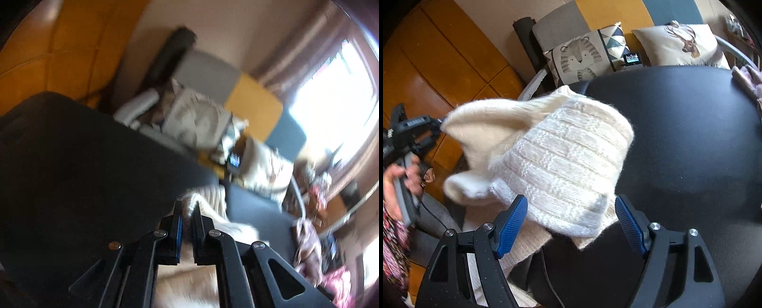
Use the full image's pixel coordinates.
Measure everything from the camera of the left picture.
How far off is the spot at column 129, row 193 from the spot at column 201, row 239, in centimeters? 25.7 cm
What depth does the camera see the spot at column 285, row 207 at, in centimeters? 95.4 cm
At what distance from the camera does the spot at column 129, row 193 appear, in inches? 11.6 in
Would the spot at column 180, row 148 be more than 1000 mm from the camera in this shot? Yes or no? no
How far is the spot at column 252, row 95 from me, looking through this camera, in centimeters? 78.3 cm
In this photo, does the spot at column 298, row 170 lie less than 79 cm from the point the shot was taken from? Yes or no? no
